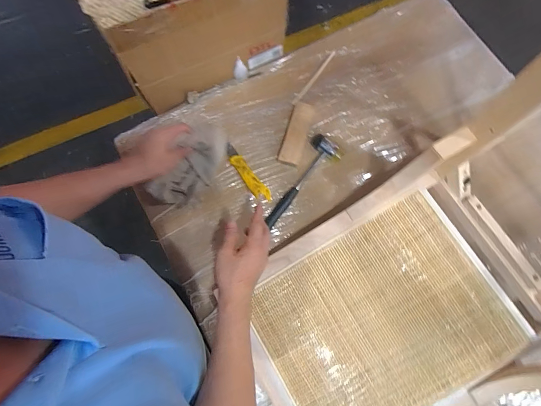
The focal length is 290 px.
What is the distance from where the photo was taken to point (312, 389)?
0.580 m

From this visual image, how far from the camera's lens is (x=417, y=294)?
58.2 centimetres

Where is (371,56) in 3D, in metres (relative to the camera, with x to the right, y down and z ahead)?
(0.277, -0.402, 0.808)

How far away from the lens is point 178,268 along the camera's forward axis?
0.679 m

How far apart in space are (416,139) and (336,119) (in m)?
0.198

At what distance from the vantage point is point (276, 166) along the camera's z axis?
2.378 feet

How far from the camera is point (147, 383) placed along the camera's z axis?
0.246 metres

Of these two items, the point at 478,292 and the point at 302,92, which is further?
the point at 302,92

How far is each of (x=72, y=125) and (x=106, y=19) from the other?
1.309 meters

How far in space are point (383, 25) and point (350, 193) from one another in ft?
1.692

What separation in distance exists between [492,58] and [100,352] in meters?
1.074

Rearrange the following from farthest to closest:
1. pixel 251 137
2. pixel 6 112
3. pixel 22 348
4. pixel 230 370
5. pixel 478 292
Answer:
pixel 6 112 → pixel 251 137 → pixel 478 292 → pixel 230 370 → pixel 22 348

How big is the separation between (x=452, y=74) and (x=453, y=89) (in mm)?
47

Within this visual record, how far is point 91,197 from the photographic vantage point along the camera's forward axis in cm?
46.7

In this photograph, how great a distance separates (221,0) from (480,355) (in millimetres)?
834

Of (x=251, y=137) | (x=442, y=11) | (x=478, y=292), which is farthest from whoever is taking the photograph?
(x=442, y=11)

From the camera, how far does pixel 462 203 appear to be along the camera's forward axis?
605 mm

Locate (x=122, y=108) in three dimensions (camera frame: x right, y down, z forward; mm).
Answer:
(-804, -516, 1601)

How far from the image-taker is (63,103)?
5.936 feet

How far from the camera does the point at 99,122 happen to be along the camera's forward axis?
1.602m

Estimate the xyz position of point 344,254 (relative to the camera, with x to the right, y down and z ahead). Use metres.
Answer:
(0.155, 0.107, 0.616)

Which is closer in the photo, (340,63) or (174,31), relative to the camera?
(174,31)

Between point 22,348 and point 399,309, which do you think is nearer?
point 22,348
